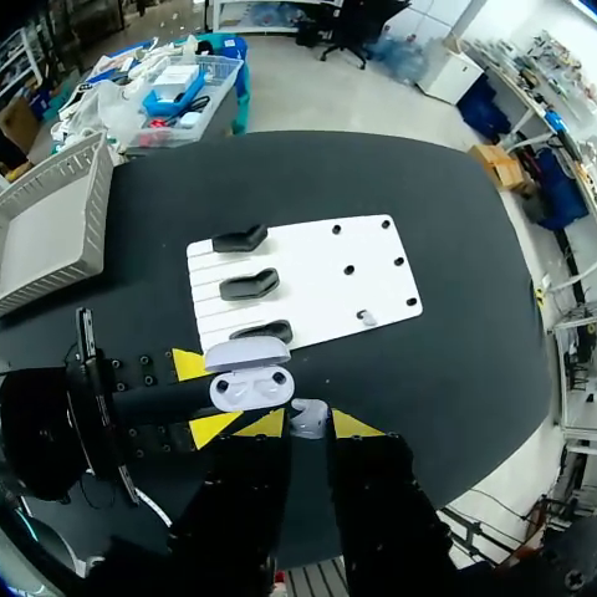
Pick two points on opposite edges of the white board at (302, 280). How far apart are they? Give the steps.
Real size ~ 16.0 cm
Edges: (293, 225), (314, 344)
Size in pixels = sqrt((314 - 293)**2 + (344 - 225)**2) = 121 px
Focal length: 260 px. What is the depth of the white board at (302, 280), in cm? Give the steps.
Depth = focal length * real size / size in pixels = 260 * 16.0 / 121 = 34.4 cm
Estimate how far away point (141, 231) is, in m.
0.306
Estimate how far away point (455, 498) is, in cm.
32.7
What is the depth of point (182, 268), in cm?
31.0
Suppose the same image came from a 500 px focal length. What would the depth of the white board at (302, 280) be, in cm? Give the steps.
Depth = focal length * real size / size in pixels = 500 * 16.0 / 121 = 66.1 cm
